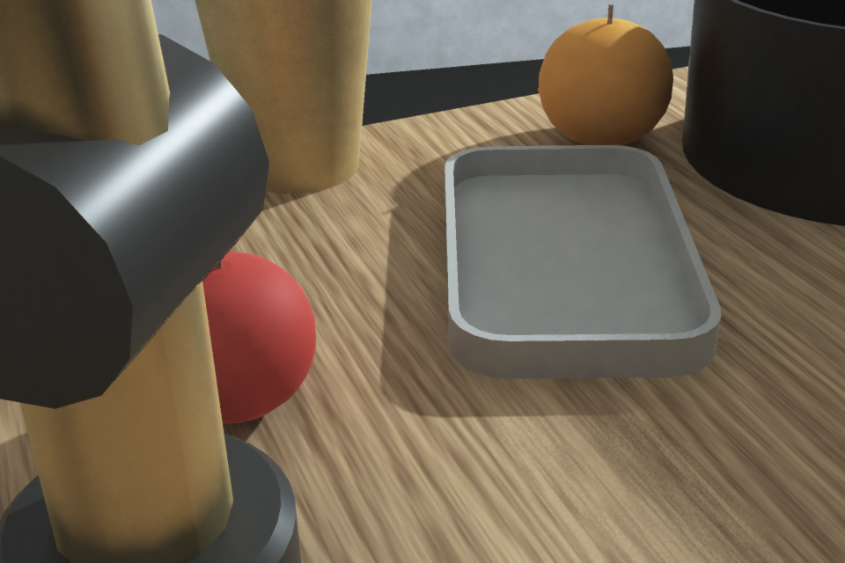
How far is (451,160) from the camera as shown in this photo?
1.821 feet

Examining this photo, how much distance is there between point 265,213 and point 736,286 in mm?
225

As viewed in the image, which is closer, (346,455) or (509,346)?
(346,455)

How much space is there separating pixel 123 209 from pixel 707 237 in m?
0.348

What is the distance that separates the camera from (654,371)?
42.7 cm

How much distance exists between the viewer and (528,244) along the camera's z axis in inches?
20.12

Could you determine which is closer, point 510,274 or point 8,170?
point 8,170

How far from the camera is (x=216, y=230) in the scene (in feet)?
0.872

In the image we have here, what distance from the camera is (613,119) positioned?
0.572m

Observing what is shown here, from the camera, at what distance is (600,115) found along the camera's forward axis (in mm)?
571

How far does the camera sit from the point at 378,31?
312.0cm

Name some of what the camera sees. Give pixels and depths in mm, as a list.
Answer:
- tray (573, 266): 494 mm

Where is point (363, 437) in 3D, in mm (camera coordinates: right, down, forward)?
(-21, 56, 401)

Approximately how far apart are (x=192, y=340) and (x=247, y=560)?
6.7 cm

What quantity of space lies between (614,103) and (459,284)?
5.87 inches

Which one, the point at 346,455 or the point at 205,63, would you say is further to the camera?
the point at 346,455

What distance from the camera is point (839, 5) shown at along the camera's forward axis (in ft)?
2.077

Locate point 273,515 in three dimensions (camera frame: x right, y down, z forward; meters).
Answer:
(-0.042, 0.067, 0.317)
